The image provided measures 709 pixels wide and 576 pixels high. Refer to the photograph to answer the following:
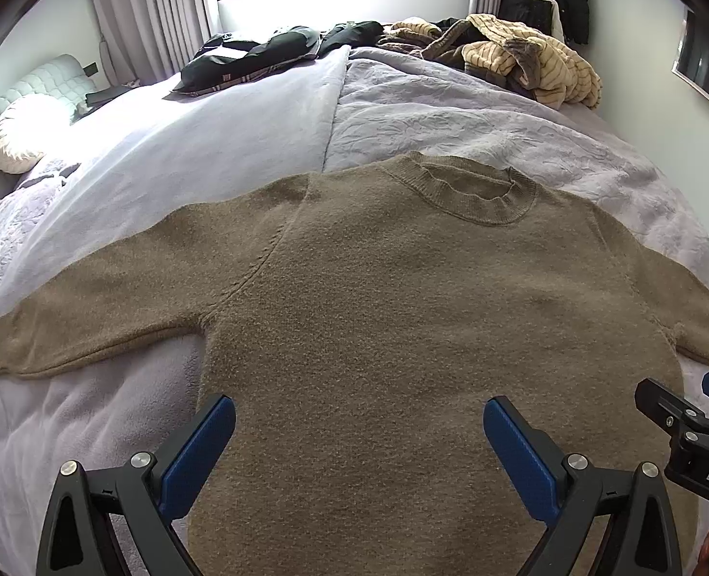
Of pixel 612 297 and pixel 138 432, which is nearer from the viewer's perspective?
pixel 138 432

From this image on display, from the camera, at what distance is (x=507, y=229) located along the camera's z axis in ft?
0.833

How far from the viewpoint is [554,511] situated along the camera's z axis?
0.153ft

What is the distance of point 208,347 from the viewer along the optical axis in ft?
0.577

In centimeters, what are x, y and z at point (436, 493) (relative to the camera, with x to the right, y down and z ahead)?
(4.5, 11.2, 13.1)

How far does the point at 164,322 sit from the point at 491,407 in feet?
0.682

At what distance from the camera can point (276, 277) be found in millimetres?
210

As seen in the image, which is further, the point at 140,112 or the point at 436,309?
the point at 140,112

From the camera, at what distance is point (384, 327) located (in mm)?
195

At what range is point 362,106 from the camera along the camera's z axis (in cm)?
40.8

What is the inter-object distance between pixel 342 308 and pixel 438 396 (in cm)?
8.5

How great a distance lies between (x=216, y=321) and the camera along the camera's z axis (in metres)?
0.185

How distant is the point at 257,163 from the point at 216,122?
161 mm

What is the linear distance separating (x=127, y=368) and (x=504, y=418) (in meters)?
0.246

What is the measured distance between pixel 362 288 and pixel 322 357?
0.057 m

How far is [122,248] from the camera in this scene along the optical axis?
0.232m

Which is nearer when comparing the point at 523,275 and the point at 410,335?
the point at 410,335

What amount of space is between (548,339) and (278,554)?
0.229 meters

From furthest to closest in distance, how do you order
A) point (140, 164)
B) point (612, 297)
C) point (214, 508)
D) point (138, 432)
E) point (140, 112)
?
1. point (140, 112)
2. point (140, 164)
3. point (612, 297)
4. point (138, 432)
5. point (214, 508)

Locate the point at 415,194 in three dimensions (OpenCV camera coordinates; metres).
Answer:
(0.055, -0.086, 0.260)

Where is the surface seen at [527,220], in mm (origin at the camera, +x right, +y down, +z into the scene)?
(174, -72, 261)

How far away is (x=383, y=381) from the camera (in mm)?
175

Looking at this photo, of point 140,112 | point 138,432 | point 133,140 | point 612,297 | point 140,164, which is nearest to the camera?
point 138,432
